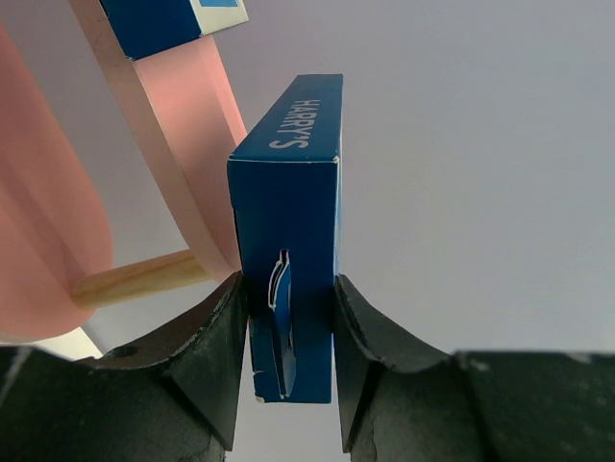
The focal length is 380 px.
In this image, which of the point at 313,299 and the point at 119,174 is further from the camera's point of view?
the point at 119,174

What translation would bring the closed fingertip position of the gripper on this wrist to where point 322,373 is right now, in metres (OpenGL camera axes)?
(0.012, -0.040, -0.006)

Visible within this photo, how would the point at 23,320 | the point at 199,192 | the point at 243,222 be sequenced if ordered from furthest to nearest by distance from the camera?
the point at 23,320 → the point at 199,192 → the point at 243,222

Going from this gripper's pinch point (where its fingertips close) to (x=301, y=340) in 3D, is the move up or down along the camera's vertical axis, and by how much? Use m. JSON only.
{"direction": "down", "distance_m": 0.023}

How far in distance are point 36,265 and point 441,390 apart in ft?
1.089

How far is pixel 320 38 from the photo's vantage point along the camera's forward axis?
38.3 cm

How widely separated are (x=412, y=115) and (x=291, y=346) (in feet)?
1.152

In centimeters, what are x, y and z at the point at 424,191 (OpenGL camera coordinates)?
(14.6, 5.4, -46.5)

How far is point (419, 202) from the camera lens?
1.551ft

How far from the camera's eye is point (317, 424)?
0.704 m

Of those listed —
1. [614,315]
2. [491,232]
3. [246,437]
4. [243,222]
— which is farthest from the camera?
[246,437]

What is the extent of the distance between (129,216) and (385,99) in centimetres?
34.5

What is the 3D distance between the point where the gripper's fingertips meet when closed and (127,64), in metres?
0.118

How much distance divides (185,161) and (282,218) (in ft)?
0.329

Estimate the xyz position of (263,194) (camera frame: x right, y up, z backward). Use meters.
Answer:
(-0.013, 0.012, -0.117)

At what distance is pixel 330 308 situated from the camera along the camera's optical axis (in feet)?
0.451

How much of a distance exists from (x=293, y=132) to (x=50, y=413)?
11.4 cm

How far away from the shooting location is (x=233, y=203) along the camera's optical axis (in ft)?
0.391

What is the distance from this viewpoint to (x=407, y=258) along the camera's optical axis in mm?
514

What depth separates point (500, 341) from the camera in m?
0.592

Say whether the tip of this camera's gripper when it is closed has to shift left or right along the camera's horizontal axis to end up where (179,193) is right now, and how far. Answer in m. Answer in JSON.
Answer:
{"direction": "left", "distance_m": 0.060}

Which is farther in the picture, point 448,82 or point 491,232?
point 491,232

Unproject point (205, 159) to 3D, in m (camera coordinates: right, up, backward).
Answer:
(-0.060, 0.046, -0.227)

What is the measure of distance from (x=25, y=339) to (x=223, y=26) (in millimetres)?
250

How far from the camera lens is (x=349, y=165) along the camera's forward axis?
0.450m

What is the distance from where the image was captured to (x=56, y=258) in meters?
0.306

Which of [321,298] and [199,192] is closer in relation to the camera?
[321,298]
